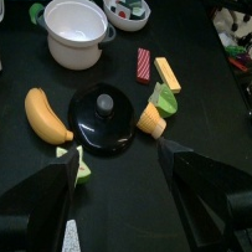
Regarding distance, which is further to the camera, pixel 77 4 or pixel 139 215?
pixel 77 4

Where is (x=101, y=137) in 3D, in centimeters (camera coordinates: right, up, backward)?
(-3.4, -1.1, -26.6)

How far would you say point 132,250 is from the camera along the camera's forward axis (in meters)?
0.224

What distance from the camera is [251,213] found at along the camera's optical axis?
7.5 cm

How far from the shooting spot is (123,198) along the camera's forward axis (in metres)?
0.248

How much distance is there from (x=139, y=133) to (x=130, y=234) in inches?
4.44

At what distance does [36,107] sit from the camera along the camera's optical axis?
0.812 feet

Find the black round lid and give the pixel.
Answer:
[107, 119]

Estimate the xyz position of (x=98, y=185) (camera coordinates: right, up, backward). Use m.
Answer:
(-0.035, -0.057, -0.248)

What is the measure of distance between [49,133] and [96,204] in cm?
9.0

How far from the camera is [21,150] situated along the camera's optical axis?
0.242m

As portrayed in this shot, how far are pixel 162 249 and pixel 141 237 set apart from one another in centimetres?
2.6

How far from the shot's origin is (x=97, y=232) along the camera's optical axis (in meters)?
0.222

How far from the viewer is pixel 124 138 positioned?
0.277 meters

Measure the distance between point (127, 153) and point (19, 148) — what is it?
0.473 ft

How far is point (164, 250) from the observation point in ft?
0.761

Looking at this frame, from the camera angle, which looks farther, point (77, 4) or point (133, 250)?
point (77, 4)
